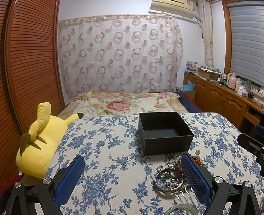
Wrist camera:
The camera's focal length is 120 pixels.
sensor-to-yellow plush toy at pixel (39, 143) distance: 42.7cm
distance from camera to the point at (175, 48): 201.0cm
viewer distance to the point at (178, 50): 202.6cm
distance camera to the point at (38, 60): 74.1cm
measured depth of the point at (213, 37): 161.8cm
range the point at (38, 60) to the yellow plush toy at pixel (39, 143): 75.0cm
